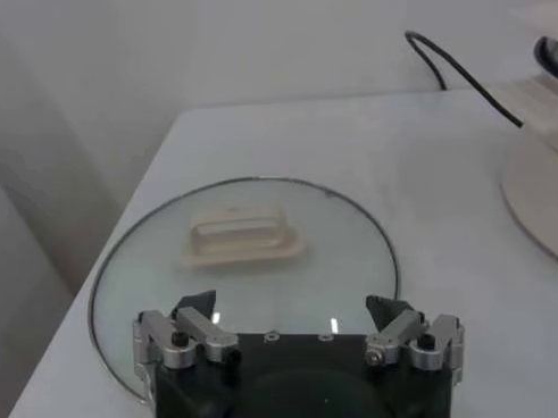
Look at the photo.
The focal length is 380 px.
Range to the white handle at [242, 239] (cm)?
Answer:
Roughly 32.3 cm.
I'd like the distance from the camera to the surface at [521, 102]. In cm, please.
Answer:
Roughly 30.0 cm.
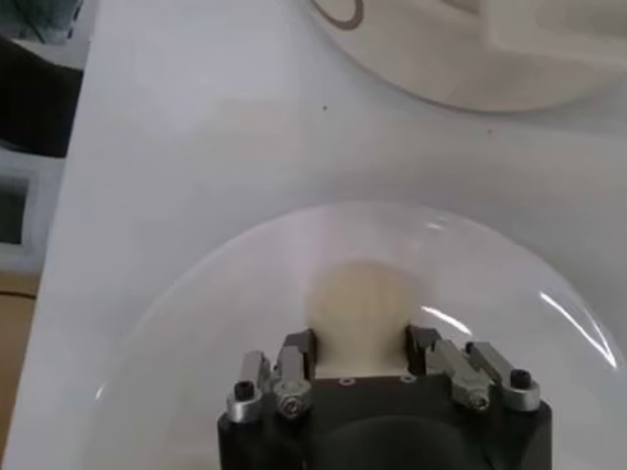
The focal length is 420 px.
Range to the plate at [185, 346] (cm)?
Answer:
Roughly 23.8 cm.
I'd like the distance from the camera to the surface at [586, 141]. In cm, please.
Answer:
Roughly 28.2 cm.
